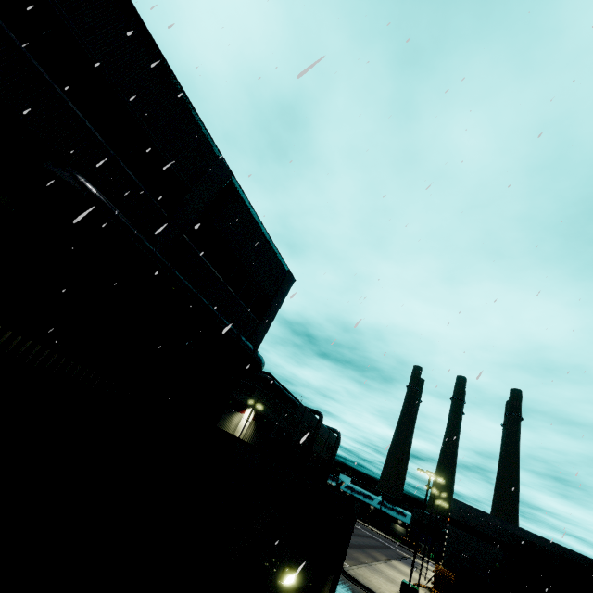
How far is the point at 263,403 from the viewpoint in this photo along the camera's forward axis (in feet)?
152

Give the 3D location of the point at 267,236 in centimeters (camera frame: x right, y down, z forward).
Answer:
(-170, -349, 1730)

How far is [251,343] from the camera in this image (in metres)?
17.1

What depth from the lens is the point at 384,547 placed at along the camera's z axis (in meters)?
58.4

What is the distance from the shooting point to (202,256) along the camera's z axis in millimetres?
13773

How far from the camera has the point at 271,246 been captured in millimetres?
17938

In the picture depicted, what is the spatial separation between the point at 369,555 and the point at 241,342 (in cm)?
4186

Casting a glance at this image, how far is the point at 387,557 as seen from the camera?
152 feet

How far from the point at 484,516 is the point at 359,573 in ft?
87.9

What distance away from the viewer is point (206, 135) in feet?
43.0

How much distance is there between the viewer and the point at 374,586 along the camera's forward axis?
23.7 m

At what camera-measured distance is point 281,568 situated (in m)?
7.02

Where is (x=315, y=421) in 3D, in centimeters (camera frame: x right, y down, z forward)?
(399, 2615, 6222)

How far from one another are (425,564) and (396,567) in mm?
34467

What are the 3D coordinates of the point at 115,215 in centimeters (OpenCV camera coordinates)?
(-575, -257, 941)
